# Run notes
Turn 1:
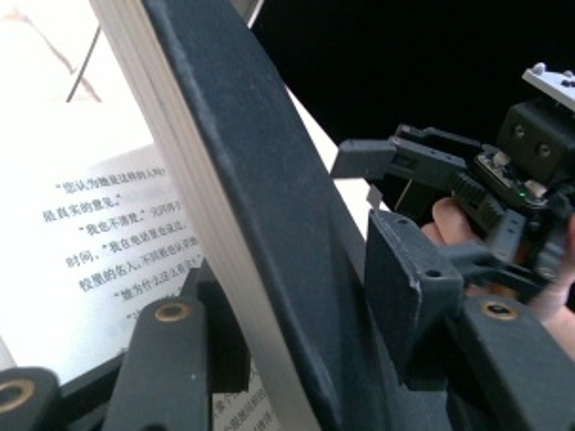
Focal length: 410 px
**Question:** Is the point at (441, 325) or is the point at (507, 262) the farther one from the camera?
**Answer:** the point at (507, 262)

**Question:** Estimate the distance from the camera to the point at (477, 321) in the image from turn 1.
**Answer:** 0.067 metres

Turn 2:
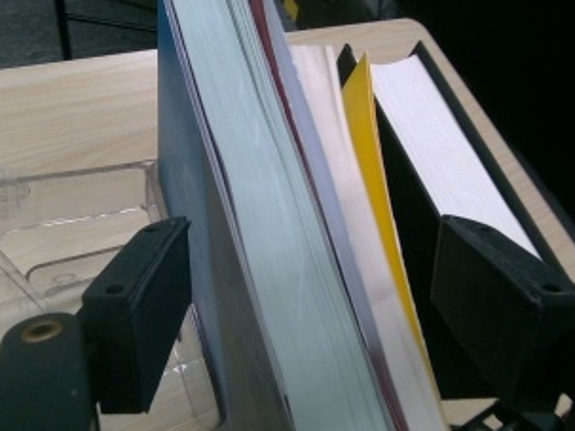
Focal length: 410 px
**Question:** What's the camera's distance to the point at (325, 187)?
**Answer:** 0.097 metres

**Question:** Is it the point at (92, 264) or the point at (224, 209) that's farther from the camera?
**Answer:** the point at (92, 264)

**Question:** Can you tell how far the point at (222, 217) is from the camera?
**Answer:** 0.094 metres

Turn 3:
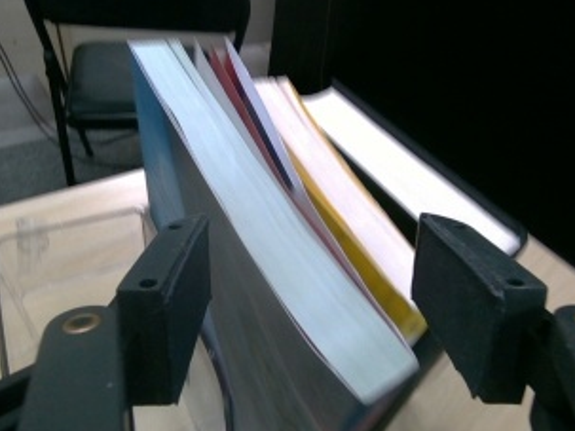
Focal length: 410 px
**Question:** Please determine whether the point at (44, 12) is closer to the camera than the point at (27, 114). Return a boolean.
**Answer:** true

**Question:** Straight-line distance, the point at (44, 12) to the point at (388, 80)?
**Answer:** 0.868 metres

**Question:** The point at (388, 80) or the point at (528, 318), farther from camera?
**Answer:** the point at (388, 80)

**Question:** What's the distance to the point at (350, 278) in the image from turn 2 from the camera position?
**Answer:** 0.090 metres

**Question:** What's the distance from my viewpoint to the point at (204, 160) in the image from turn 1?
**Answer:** 0.068 metres

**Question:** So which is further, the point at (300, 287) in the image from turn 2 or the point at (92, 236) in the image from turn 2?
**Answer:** the point at (92, 236) in the image from turn 2

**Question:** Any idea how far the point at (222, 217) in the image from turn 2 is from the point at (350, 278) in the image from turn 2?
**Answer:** 0.031 metres

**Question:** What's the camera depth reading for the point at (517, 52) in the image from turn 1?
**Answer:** 1.071 metres

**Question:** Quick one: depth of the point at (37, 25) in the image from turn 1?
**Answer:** 0.273 metres

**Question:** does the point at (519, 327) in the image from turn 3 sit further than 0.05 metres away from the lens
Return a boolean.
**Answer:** true

